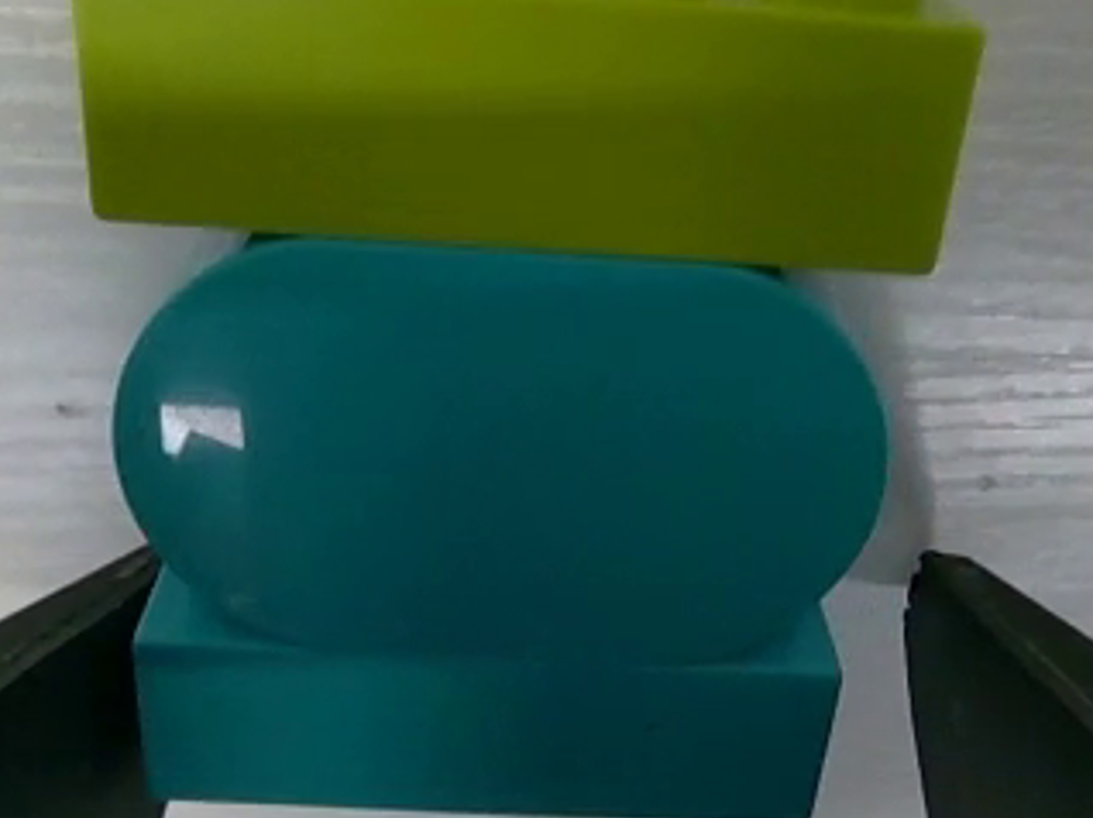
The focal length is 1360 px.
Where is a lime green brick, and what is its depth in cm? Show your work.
Location: (407, 60)
Edges: (76, 24), (971, 90)
Size in pixels = √((971 - 76)² + (90 - 24)²) = 897 px
Physical size ≈ 6.4 cm
Distance from the camera = focal length · physical size / size in pixels = 1360 · 6.4 / 897 = 9.7 cm
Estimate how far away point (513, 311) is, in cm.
10.5
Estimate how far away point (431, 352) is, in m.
0.106
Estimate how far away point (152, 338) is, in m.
0.107
